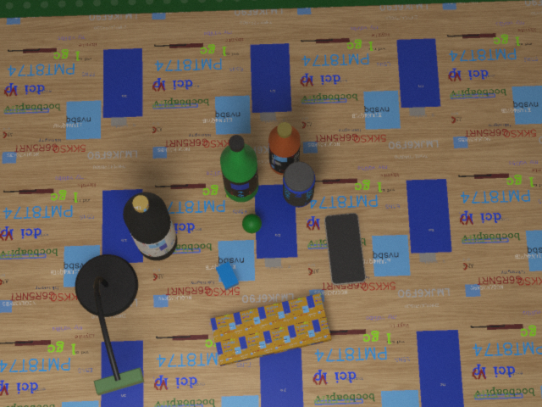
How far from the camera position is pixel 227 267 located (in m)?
2.43

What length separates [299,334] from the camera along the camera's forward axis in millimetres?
2385

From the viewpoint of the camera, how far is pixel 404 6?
2.61 m

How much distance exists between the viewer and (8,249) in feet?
8.09

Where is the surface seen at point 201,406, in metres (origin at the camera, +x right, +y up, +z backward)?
(-0.145, -0.425, -2.372)

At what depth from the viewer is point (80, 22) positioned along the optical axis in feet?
8.56

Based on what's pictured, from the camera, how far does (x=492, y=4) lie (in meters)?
2.61

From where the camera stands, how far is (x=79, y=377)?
239.0 cm

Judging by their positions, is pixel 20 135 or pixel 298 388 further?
pixel 20 135

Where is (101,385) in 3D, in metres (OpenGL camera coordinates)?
(-0.318, -0.340, -2.123)

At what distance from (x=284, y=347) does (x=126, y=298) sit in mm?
352

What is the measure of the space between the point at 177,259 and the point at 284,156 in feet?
1.08

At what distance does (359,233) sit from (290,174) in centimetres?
21.9

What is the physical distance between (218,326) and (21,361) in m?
0.42

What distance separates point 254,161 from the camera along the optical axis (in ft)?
7.58
